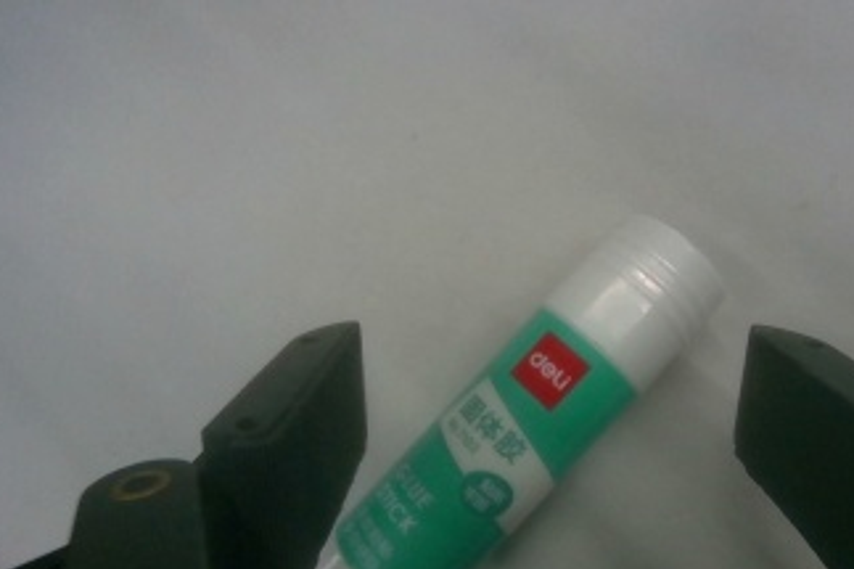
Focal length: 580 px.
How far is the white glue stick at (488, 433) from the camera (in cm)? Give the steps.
Actual size ≈ 2.4 cm
Edge pixels: (454, 402), (552, 492)
Apparent size = √((552 - 454)² + (492 - 402)²) = 133 px
Depth = focal length × actual size / apparent size = 580 × 2.4 / 133 = 10.5 cm
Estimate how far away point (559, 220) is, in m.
0.133
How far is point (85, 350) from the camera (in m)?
0.143
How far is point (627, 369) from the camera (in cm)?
10.0
